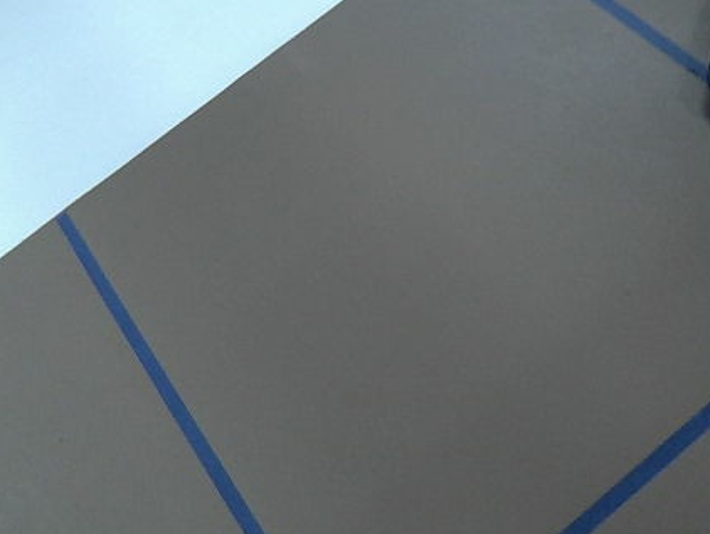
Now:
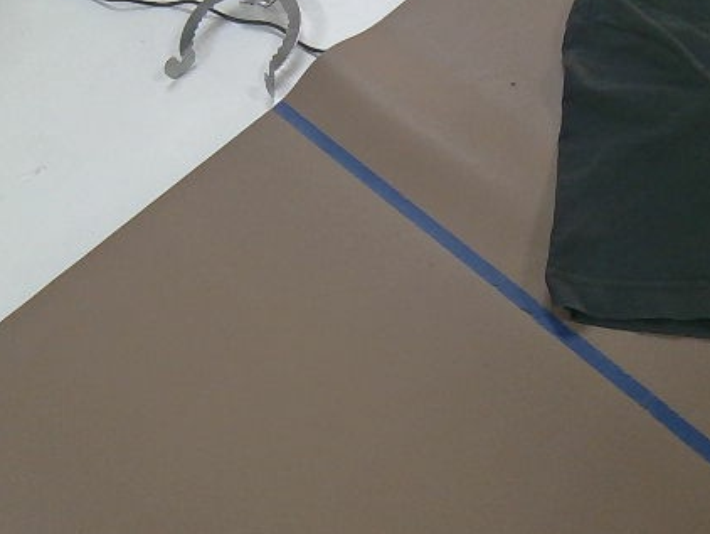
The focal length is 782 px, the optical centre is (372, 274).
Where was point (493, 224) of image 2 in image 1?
[666, 8]
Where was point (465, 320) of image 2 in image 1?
[636, 85]
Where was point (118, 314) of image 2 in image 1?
[332, 79]
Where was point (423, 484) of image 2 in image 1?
[593, 208]
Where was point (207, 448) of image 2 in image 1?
[409, 179]
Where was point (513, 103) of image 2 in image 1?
out of view
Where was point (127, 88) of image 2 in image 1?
out of view
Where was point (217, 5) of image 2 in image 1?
out of view
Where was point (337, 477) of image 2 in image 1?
[519, 202]
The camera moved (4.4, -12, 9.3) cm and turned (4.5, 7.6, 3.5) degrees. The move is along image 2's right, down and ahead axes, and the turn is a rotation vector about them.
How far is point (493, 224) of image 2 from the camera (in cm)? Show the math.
In image 1: (666, 8)
Lens distortion: small
Corrected for the turn = (666, 8) rotated by (-4.5, -7.6, -3.5) degrees = (534, 70)
Disparity in y = 70 - 224 = -154 px
Pixels from centre = 70 - 274 = -204 px
Depth = (focal length × move down - pixels from centre × move ahead) / disparity = (782 × (-12) - (-204) × 9.3) / (-154) = (-9384 - (-1897.2)) / (-154) = -7486.8 / (-154) = 48.6 cm
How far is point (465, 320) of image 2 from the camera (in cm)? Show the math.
In image 1: (636, 85)
Lens distortion: small
Corrected for the turn = (636, 85) rotated by (-4.5, -7.6, -3.5) degrees = (512, 142)
Disparity in y = 142 - 320 = -178 px
Pixels from centre = 142 - 274 = -132 px
Depth = (focal length × move down - pixels from centre × move ahead) / disparity = (782 × (-12) - (-132) × 9.3) / (-178) = (-9384 - (-1227.6)) / (-178) = -8156.4 / (-178) = 45.8 cm
